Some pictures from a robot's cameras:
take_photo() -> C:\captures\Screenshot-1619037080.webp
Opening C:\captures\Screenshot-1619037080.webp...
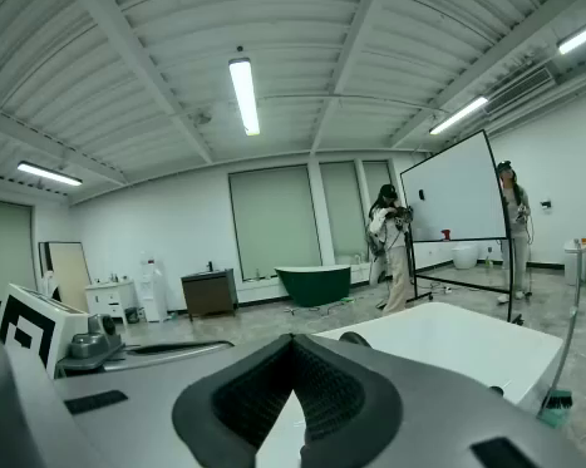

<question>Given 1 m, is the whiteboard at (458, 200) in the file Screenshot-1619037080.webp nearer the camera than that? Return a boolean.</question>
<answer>false</answer>
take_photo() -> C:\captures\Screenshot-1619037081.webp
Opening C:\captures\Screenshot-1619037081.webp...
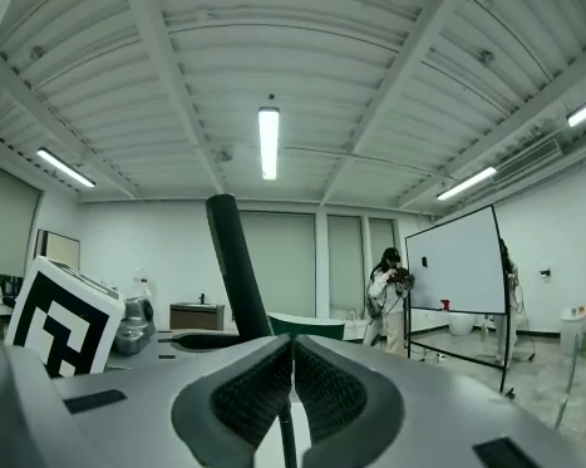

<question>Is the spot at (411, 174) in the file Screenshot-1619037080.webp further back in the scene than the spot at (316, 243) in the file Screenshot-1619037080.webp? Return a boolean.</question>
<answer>false</answer>
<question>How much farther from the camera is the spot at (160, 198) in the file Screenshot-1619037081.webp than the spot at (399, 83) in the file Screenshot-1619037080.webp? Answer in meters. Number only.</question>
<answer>2.22</answer>
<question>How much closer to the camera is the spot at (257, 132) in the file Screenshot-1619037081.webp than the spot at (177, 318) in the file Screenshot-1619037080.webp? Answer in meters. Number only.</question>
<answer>1.08</answer>
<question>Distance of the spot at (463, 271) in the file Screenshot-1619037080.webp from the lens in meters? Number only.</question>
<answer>4.31</answer>
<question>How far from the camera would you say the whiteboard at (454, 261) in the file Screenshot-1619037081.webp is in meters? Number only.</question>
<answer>2.27</answer>
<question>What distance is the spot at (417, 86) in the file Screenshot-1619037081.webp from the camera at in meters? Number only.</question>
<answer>2.21</answer>
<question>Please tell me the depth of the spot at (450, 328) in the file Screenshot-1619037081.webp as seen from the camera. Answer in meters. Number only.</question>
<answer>4.37</answer>
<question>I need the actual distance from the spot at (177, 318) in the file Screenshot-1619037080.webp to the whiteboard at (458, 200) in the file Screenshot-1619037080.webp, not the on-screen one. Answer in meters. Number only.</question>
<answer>6.62</answer>
